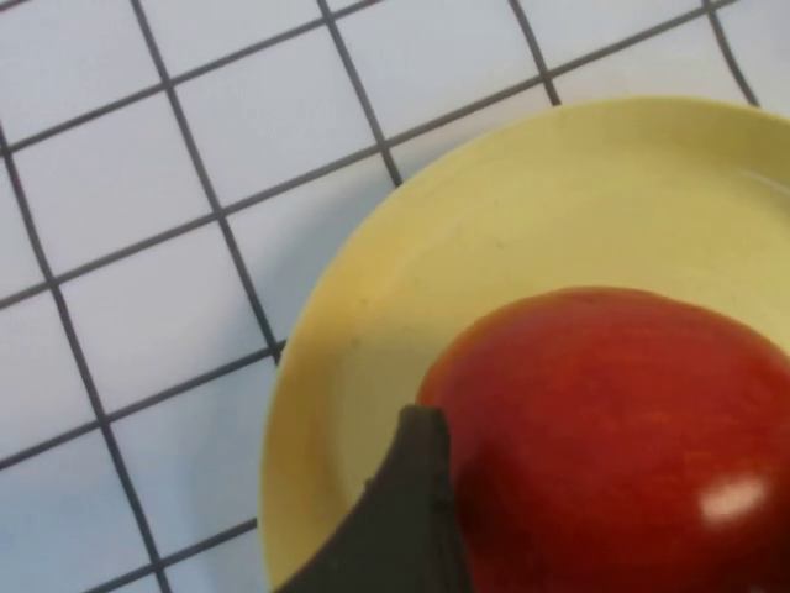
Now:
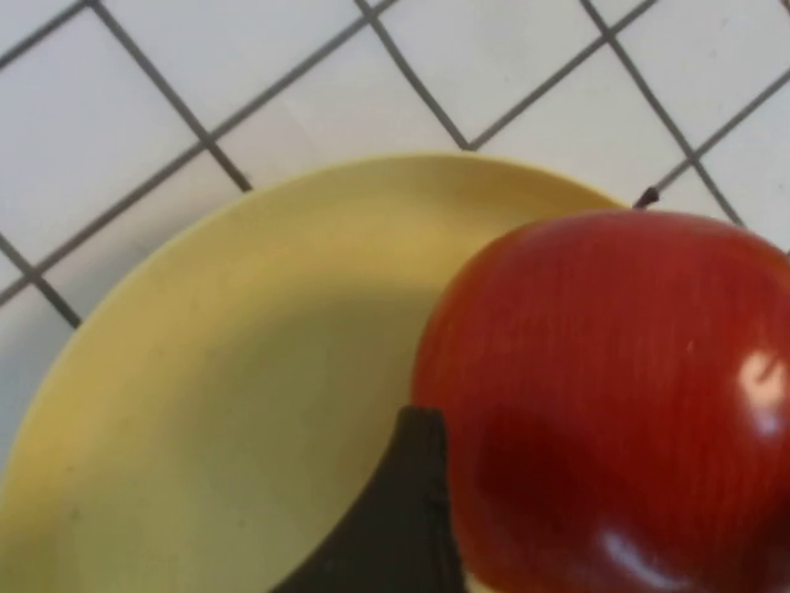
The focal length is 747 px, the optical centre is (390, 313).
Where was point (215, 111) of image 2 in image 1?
[558, 57]
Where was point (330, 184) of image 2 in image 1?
[646, 113]
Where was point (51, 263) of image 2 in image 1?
[400, 141]
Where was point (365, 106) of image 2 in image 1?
[685, 78]
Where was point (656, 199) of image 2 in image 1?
out of view
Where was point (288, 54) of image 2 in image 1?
[629, 24]
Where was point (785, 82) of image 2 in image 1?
out of view
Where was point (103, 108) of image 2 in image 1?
[472, 35]
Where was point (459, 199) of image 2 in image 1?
[758, 161]
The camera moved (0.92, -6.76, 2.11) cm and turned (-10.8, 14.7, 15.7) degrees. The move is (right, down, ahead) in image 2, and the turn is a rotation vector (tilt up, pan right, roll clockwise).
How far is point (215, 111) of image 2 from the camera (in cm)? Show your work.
Same point in image 1: (558, 57)
Lens distortion: small
Corrected for the turn = (558, 57) rotated by (10.8, -14.7, -15.7) degrees = (270, -121)
Parallax in y = -121 - 111 = -232 px
Pixels from centre = -121 - 313 = -434 px
Depth = (focal length * move down - pixels from centre * move ahead) / parallax = (747 * (-6.76) - (-434) * 2.11) / (-232) = (-5049.72 - (-915.74)) / (-232) = -4133.98 / (-232) = 17.8 cm
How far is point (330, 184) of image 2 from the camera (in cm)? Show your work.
Same point in image 1: (646, 113)
Lens distortion: small
Corrected for the turn = (646, 113) rotated by (10.8, -14.7, -15.7) degrees = (374, -73)
Parallax in y = -73 - 184 = -257 px
Pixels from centre = -73 - 313 = -386 px
Depth = (focal length * move down - pixels from centre * move ahead) / parallax = (747 * (-6.76) - (-386) * 2.11) / (-257) = (-5049.72 - (-814.46)) / (-257) = -4235.26 / (-257) = 16.5 cm
